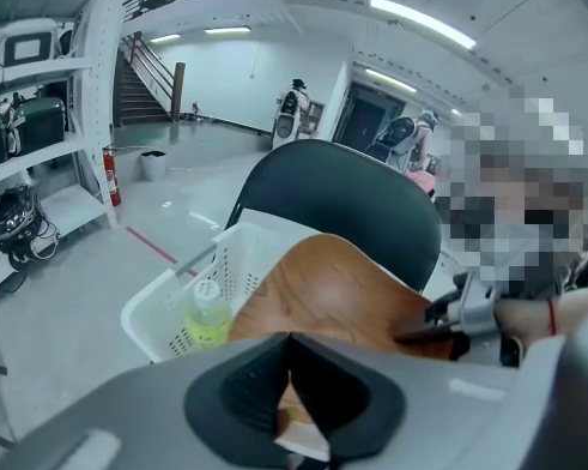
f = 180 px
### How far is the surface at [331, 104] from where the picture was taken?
approximately 3.38 m

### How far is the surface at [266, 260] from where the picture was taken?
approximately 0.35 m

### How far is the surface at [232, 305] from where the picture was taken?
approximately 0.39 m

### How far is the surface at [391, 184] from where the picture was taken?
approximately 0.33 m

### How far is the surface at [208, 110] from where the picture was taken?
approximately 3.89 m

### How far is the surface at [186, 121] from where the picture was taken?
approximately 3.40 m

